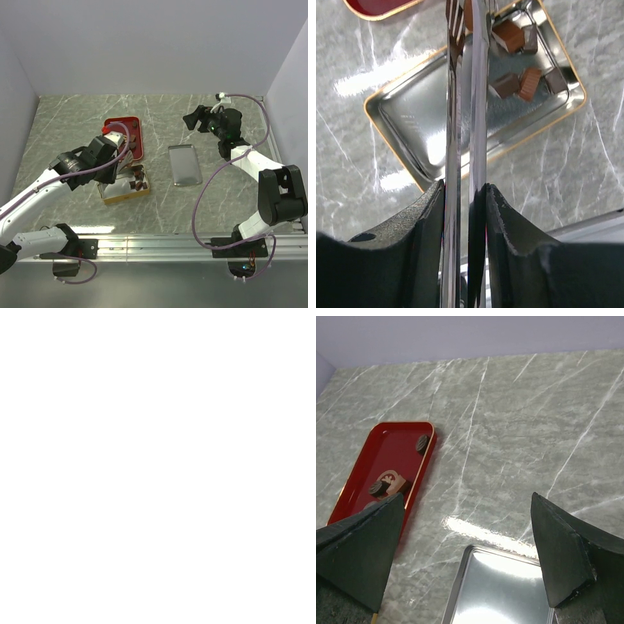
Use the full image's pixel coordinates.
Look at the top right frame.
Checking: how far is the tin seen at (406, 120) from my camera right now?
a: 118.0 cm
b: 60.0 cm
c: 15.5 cm
d: 30.6 cm
=> d: 30.6 cm
what depth is the spot at pixel (334, 24) at
a: 13.3 cm
b: 28.2 cm
=> b: 28.2 cm
Which is farther from the spot the photo was taken from, the spot at pixel (564, 115) or the spot at pixel (316, 143)?
a: the spot at pixel (564, 115)
b: the spot at pixel (316, 143)
=> b: the spot at pixel (316, 143)
what depth is the spot at pixel (537, 144) at
a: 31.7 cm
b: 68.7 cm
=> a: 31.7 cm
The spot at pixel (578, 9) — depth?
a: 58.8 cm
b: 122.2 cm
c: 28.3 cm
=> c: 28.3 cm
What is the true 3D distance from the tin seen at (406, 120) to the spot at pixel (537, 144)?
a: 21.8 cm
b: 43.6 cm
c: 15.4 cm
d: 30.8 cm
=> c: 15.4 cm
